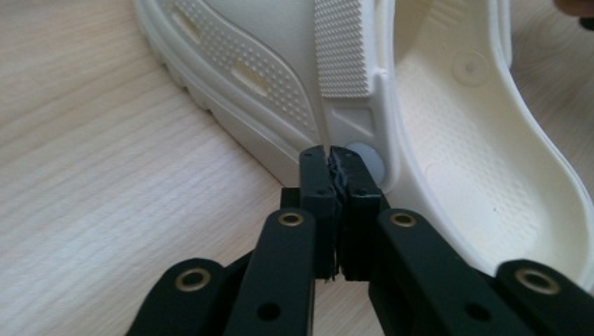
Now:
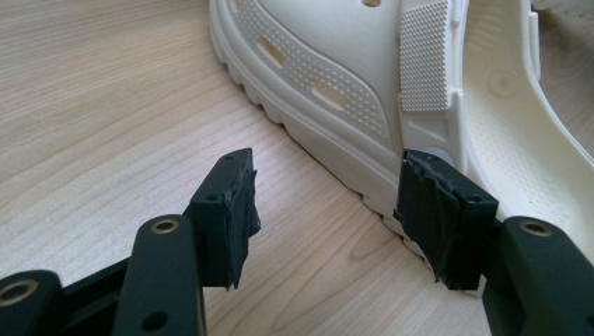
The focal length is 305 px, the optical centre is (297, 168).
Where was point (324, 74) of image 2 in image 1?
[241, 54]
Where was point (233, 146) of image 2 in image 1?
[161, 143]
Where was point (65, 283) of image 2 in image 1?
out of view
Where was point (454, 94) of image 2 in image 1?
[377, 76]
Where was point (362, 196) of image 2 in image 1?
hidden
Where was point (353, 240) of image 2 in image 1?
hidden
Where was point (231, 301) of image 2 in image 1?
hidden
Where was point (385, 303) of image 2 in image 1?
[333, 312]
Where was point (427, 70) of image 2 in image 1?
[343, 45]
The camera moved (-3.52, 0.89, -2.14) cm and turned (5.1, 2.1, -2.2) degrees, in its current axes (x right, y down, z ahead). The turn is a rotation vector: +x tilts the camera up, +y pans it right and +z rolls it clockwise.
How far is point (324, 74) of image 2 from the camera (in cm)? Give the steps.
In image 1: (241, 54)
Lens distortion: small
Without the rotation = (241, 54) rotated by (-5.1, -2.1, 2.2) degrees = (235, 81)
Shift in x = 235 - 324 = -89 px
Pixels from centre = 235 - 297 = -62 px
Depth = (focal length * move right - pixels from centre * move ahead) / shift = (305 * (-3.52) - (-62) * (-2.14)) / (-89) = (-1073.6 - 132.68) / (-89) = -1206.28 / (-89) = 13.6 cm
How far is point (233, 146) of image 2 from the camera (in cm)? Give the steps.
In image 1: (161, 143)
Lens distortion: small
Without the rotation = (161, 143) rotated by (-5.1, -2.1, 2.2) degrees = (149, 165)
Shift in x = 149 - 233 = -84 px
Pixels from centre = 149 - 297 = -148 px
Depth = (focal length * move right - pixels from centre * move ahead) / shift = (305 * (-3.52) - (-148) * (-2.14)) / (-84) = (-1073.6 - 316.72) / (-84) = -1390.32 / (-84) = 16.6 cm
